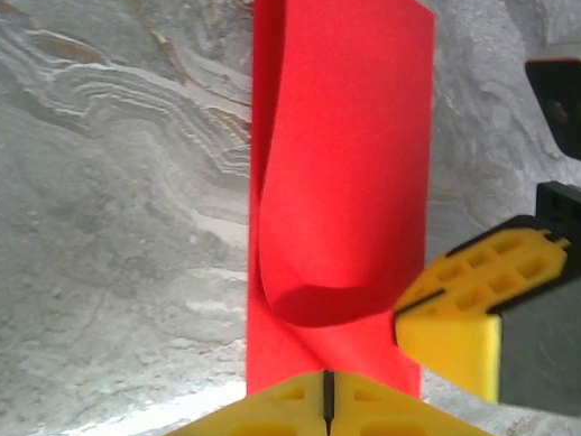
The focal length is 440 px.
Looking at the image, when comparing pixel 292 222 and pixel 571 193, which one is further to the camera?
pixel 571 193

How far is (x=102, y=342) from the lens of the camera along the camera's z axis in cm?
11.7

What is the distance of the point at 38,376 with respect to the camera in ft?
0.35

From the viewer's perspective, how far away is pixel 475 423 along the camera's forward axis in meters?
0.24

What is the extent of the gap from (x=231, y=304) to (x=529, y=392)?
10.4 centimetres

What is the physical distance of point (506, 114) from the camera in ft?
0.84

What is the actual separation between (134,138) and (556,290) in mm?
131

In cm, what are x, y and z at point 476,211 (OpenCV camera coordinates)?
(10.2, -0.4, 23.5)

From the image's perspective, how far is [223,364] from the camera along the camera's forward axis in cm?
13.9

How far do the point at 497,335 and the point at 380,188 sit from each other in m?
0.07

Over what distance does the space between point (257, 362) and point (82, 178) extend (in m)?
0.08

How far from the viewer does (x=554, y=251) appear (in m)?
0.14

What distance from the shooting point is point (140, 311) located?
123 mm

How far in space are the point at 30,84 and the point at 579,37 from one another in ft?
0.53

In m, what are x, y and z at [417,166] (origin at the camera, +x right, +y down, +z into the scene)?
(0.058, -0.024, 0.198)

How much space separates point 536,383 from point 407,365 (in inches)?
2.05

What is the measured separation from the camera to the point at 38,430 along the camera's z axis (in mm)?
108

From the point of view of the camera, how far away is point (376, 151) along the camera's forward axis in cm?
18.0

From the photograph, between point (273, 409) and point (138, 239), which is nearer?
point (273, 409)

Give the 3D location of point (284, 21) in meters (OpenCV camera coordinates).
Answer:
(-0.002, -0.066, 0.150)

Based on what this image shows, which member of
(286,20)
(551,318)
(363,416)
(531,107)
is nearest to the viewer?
(363,416)

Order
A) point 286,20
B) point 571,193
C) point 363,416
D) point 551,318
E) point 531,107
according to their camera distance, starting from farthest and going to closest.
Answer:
point 531,107 → point 571,193 → point 286,20 → point 551,318 → point 363,416
